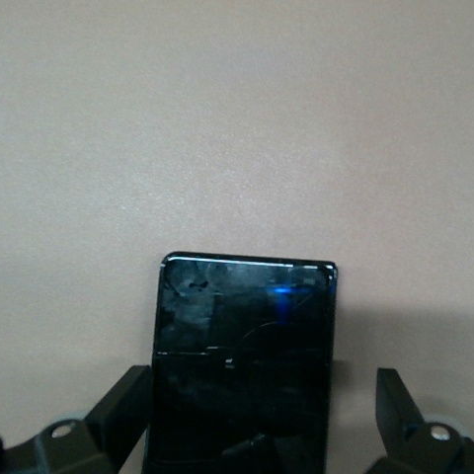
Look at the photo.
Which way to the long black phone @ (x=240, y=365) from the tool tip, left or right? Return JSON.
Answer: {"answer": "left"}
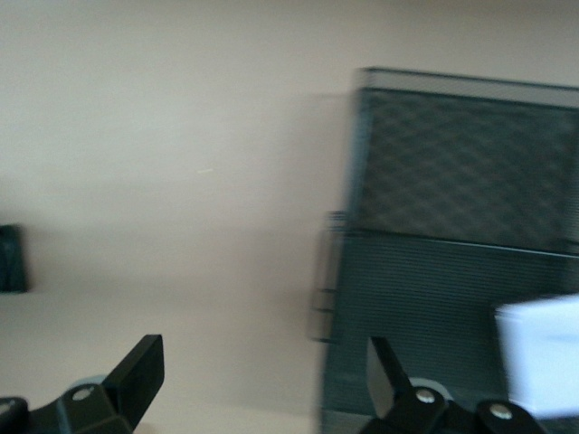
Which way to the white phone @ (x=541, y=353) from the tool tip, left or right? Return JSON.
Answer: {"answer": "right"}
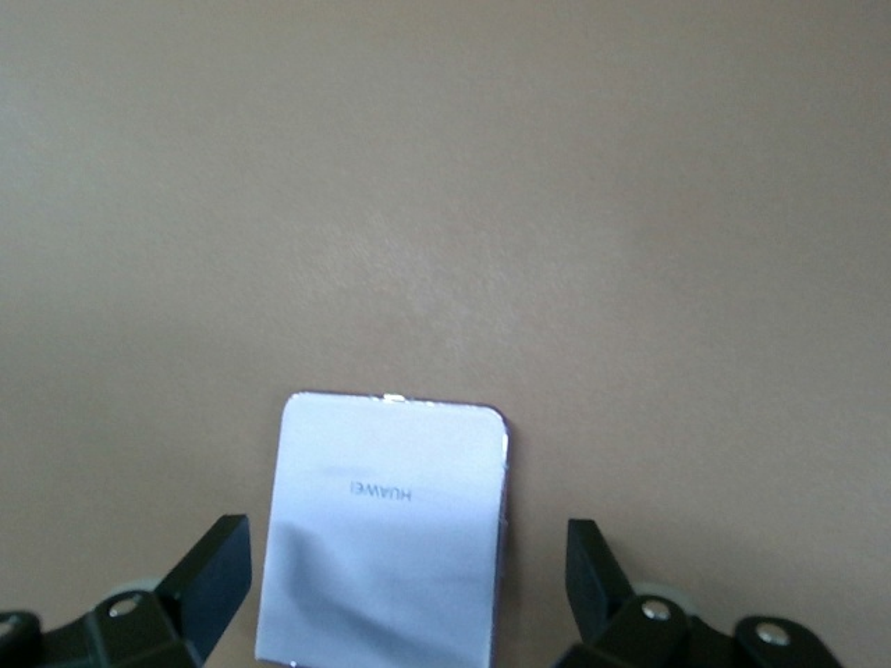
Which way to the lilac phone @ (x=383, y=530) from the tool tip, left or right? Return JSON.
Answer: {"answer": "left"}
